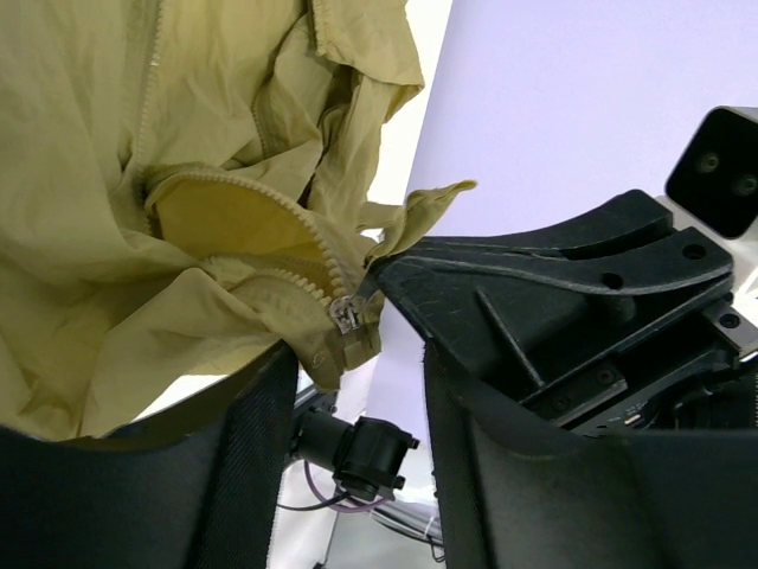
Compared with the spot now at the image centre, does the cloth located at column 191, row 141 slip out of the picture earlier or later when the camera turns right?
earlier
To keep the part of the cloth located at column 191, row 141 in view, which half of the photo should you cover, the right or left?
right
